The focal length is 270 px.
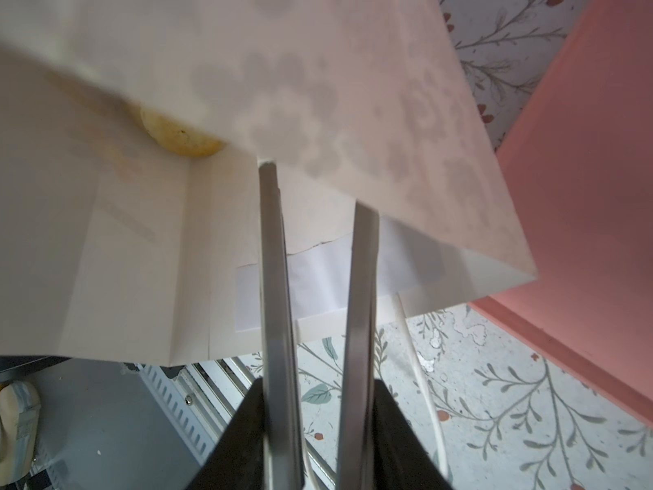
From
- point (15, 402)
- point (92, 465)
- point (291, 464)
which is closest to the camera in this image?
point (291, 464)

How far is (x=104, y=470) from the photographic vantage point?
0.401 m

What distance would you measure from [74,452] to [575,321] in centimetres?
68.0

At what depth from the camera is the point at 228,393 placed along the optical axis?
0.278m

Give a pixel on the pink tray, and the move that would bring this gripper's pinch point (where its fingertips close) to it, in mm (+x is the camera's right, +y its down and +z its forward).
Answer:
[609,170], offset (150, -85, 49)

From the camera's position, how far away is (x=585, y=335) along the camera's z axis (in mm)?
153

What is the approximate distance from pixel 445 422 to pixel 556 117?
188 millimetres

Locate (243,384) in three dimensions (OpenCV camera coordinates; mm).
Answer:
(-82, 128, 270)

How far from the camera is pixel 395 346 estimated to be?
20.2cm

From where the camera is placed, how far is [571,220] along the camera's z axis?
15.2cm

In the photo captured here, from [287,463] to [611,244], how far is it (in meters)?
0.183

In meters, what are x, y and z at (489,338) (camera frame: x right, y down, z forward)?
(0.102, 0.055, 0.176)

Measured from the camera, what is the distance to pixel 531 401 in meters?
0.168

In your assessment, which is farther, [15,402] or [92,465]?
[15,402]

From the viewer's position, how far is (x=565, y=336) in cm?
15.7

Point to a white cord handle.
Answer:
(416,362)

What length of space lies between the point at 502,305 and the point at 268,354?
15.3 cm

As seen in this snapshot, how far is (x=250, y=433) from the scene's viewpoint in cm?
6.9

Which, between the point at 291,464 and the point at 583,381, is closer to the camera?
the point at 291,464
